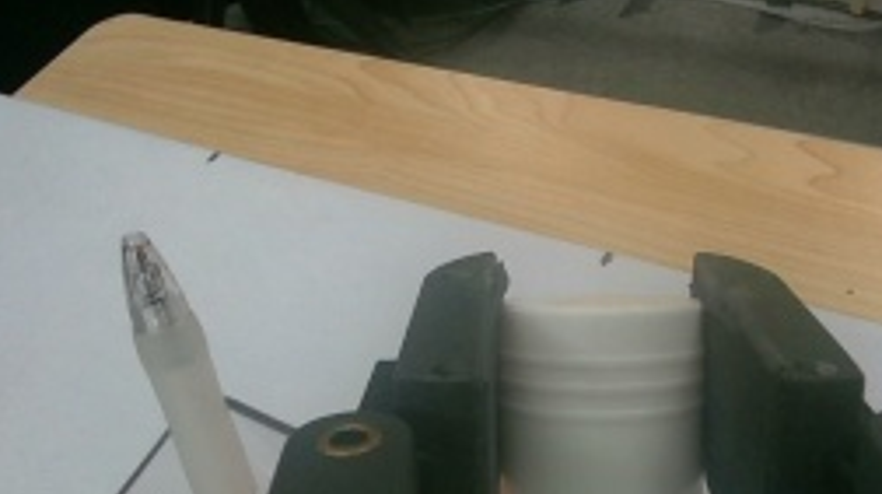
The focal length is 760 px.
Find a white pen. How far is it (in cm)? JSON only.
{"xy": [169, 331], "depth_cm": 13.2}
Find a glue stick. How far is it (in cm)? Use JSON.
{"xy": [600, 352], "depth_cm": 9.0}
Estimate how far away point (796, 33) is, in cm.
139.6
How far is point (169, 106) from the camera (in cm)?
42.0
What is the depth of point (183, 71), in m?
0.437
